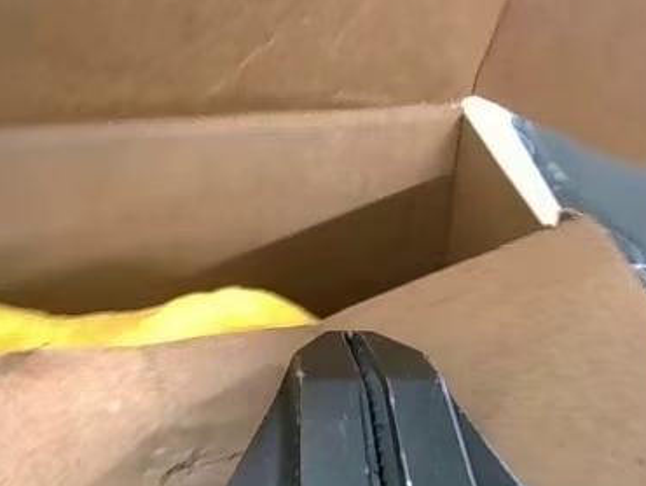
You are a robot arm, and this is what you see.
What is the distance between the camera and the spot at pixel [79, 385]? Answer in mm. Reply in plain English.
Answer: From the viewpoint of this photo, the spot at pixel [79, 385] is 94 millimetres away.
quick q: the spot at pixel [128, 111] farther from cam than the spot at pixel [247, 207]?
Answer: No
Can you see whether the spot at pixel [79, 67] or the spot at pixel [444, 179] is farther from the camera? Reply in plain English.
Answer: Between the spot at pixel [79, 67] and the spot at pixel [444, 179], the object deeper in the scene is the spot at pixel [444, 179].
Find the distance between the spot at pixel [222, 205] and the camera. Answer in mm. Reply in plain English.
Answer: From the viewpoint of this photo, the spot at pixel [222, 205] is 163 millimetres away.
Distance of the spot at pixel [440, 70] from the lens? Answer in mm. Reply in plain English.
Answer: The camera is separated from the spot at pixel [440, 70] by 162 millimetres.
